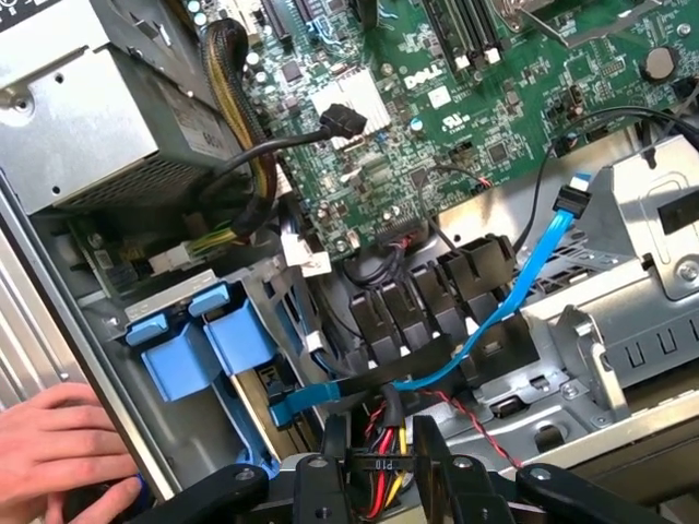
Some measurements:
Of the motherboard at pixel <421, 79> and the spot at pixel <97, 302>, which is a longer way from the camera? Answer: The motherboard at pixel <421, 79>.
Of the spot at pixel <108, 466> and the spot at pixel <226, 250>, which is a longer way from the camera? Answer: The spot at pixel <108, 466>.
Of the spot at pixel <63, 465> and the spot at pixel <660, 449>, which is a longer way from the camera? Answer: The spot at pixel <63, 465>.
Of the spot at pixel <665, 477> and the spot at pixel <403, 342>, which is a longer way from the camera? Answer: The spot at pixel <403, 342>.
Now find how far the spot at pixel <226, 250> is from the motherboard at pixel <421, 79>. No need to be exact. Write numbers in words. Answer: Eighteen centimetres.
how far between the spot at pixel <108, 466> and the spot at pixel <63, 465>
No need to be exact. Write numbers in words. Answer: Three centimetres.
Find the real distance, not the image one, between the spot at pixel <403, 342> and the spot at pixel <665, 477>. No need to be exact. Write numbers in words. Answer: Thirteen centimetres.
